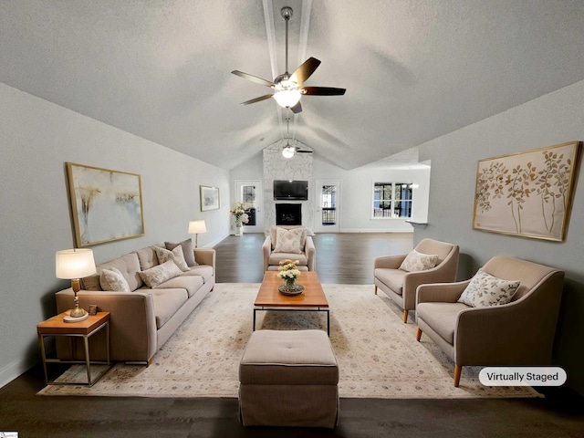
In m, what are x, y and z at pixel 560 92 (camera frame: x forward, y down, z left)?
(2.11, -1.10, -2.33)

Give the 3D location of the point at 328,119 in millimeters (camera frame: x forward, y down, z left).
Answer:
(5348, -2181, -794)

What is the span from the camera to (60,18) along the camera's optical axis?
1767mm

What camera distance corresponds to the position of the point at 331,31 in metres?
2.53

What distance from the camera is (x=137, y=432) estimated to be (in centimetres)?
165

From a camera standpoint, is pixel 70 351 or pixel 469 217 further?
pixel 469 217

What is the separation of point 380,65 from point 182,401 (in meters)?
3.77

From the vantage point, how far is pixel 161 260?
140 inches

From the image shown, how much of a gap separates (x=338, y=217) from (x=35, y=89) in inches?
354

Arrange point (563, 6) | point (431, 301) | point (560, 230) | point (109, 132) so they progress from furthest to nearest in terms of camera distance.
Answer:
1. point (109, 132)
2. point (431, 301)
3. point (560, 230)
4. point (563, 6)

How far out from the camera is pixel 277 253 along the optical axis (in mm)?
4625

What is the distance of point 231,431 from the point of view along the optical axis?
1675mm

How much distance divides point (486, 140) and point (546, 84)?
0.91 m

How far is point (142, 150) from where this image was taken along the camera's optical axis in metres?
3.92

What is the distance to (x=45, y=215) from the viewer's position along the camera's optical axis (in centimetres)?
234

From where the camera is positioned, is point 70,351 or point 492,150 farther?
point 492,150

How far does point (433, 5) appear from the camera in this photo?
1.83m

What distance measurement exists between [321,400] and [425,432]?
2.45 feet

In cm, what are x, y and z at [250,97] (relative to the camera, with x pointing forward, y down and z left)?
(418, -210, 71)

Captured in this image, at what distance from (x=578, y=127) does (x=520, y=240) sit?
113 cm

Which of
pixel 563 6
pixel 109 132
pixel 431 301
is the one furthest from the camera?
pixel 109 132

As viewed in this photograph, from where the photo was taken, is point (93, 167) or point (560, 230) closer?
point (560, 230)

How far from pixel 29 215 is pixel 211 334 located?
2092 mm
